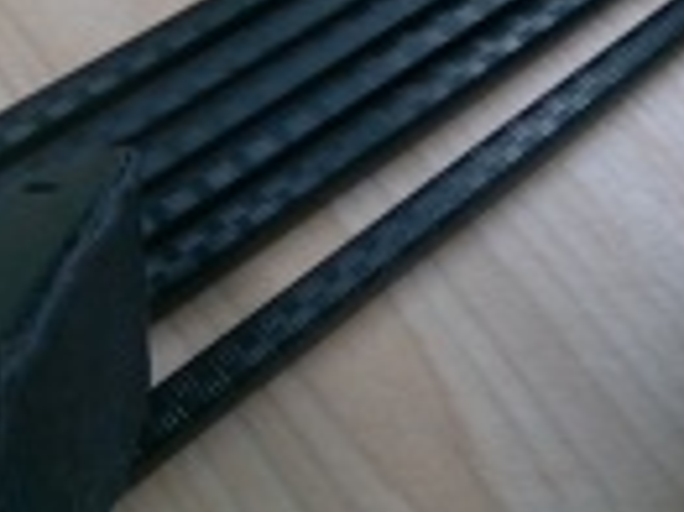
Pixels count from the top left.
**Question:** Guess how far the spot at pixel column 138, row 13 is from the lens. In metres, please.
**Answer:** 0.129 metres

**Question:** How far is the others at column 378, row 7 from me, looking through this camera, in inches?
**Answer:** 5.0 inches

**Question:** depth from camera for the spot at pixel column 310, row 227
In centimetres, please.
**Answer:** 11.7 centimetres

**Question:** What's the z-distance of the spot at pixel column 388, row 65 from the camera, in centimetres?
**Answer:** 12.0 centimetres

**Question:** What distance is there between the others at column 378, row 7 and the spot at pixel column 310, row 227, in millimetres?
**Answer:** 27 millimetres

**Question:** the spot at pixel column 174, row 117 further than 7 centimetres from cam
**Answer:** yes

